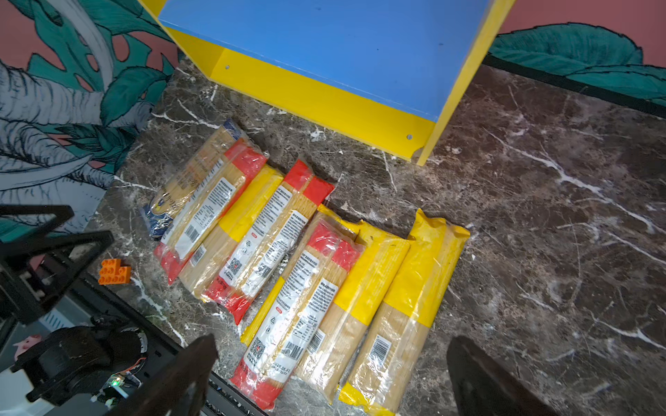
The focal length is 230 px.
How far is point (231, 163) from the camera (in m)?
0.435
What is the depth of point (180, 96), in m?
0.546
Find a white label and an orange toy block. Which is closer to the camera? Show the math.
White label: pixel (246, 249), depth ≈ 41.9 cm
Orange toy block: pixel (114, 275), depth ≈ 47.6 cm
Depths: 41.9 < 47.6
Closer to the camera: white label
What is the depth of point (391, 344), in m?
0.364
